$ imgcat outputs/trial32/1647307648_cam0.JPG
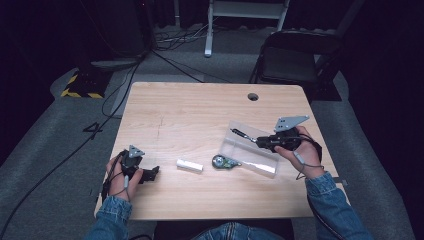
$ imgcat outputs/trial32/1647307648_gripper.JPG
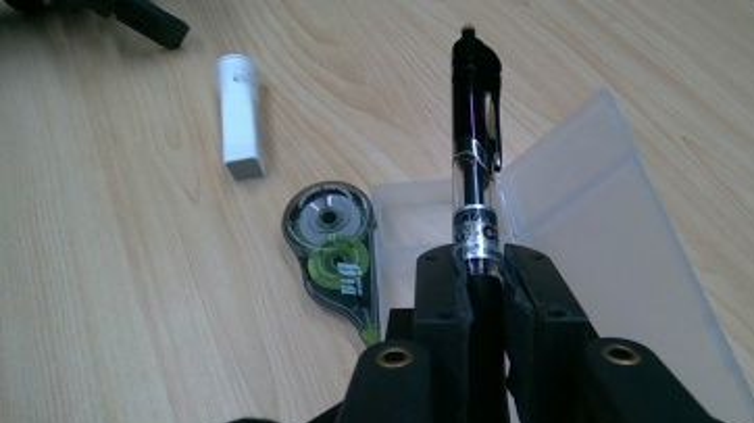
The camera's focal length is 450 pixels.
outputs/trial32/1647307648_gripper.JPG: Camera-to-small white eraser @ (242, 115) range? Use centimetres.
27.2

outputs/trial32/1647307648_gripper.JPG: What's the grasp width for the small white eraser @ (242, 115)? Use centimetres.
2.2

